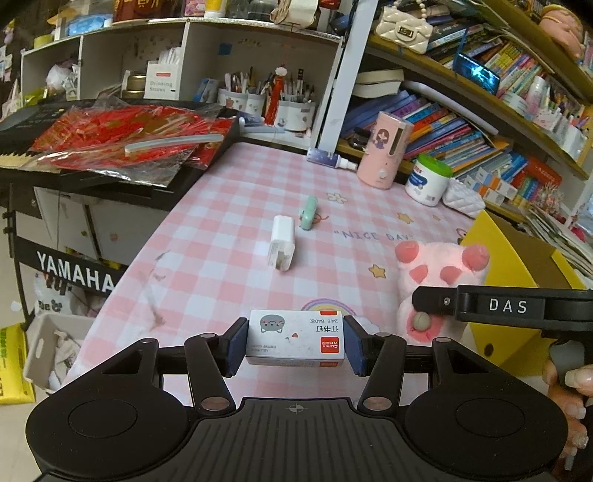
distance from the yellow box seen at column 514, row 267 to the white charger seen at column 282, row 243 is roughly 28.9 cm
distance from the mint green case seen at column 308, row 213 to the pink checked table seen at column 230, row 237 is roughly 11.8 cm
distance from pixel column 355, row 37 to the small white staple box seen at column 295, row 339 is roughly 61.3 cm
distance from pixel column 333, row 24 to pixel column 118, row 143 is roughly 55.4 cm
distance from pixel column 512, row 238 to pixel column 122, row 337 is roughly 56.3 cm
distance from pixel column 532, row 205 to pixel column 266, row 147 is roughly 87.5 cm
